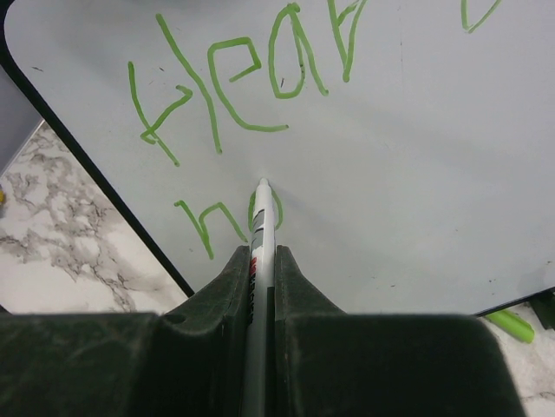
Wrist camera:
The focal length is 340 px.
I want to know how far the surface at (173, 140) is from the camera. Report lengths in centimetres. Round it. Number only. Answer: 17
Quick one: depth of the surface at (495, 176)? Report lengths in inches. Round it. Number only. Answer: 8
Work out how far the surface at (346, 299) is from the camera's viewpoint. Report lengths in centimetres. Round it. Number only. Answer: 24
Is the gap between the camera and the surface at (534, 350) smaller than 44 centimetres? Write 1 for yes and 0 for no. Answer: 1
